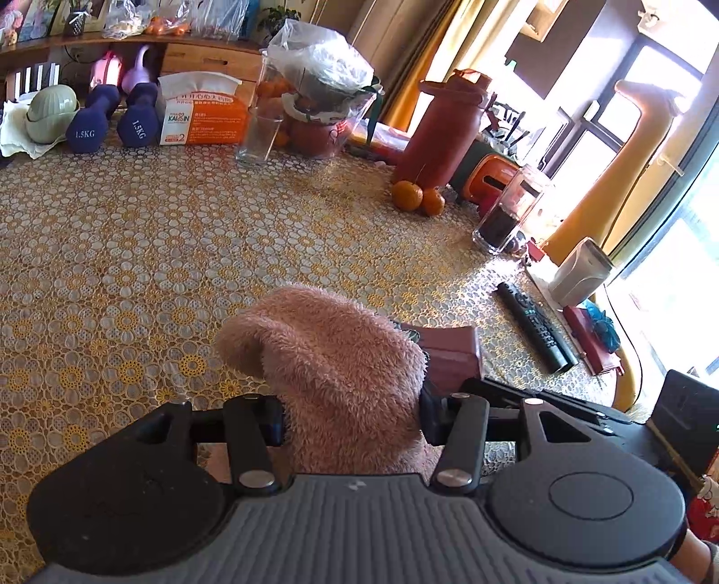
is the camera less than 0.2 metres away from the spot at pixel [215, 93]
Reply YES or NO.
NO
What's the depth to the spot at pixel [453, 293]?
Somewhere near 0.436 metres.
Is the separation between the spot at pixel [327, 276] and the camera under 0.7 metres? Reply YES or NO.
YES
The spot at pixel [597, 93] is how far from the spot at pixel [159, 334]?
Around 3.305 metres.
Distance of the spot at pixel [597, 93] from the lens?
About 1.896 metres from the camera.
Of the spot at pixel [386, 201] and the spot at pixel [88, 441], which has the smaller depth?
The spot at pixel [88, 441].
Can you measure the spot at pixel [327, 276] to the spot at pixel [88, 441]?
Roughly 0.273 metres.
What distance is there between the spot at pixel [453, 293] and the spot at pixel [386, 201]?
It's about 0.203 metres.
